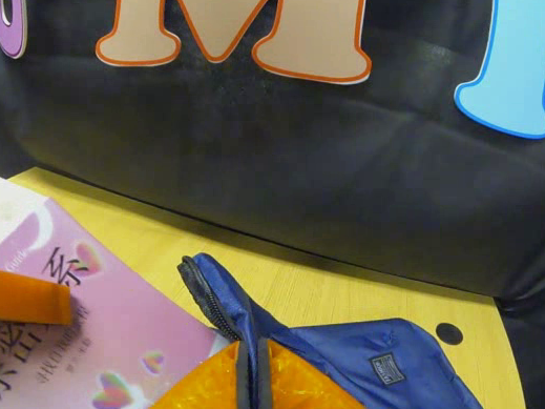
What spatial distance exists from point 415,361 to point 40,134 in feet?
2.372

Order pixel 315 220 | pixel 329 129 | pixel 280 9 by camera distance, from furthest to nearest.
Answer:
pixel 315 220 > pixel 329 129 > pixel 280 9

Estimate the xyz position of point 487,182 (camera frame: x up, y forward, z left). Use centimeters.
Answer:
(3.6, 41.7, -31.3)

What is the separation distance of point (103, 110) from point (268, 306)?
42.9 centimetres

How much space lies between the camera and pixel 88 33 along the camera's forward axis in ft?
1.224

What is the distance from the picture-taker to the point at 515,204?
42.6 centimetres

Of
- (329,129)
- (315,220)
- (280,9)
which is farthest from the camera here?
(315,220)

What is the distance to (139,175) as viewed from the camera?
541mm

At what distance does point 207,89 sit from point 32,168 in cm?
50.9

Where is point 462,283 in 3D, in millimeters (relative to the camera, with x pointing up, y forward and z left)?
(-168, 553, -362)

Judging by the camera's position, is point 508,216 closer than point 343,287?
Yes

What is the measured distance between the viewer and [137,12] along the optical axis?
348 millimetres

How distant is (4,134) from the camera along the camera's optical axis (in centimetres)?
52.1

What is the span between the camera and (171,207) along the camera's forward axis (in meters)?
0.581

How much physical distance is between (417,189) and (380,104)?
0.151 m

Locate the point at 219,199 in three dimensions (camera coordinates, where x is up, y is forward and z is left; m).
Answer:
(0.010, 0.542, 0.085)

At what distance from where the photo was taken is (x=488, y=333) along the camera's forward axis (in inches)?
19.20

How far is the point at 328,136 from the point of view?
1.416 feet

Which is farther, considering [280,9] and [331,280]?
[331,280]

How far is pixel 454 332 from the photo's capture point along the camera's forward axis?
48.5 centimetres

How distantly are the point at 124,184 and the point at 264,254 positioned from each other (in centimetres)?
28.8

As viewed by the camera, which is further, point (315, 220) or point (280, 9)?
point (315, 220)

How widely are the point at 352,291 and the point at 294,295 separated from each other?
0.105m
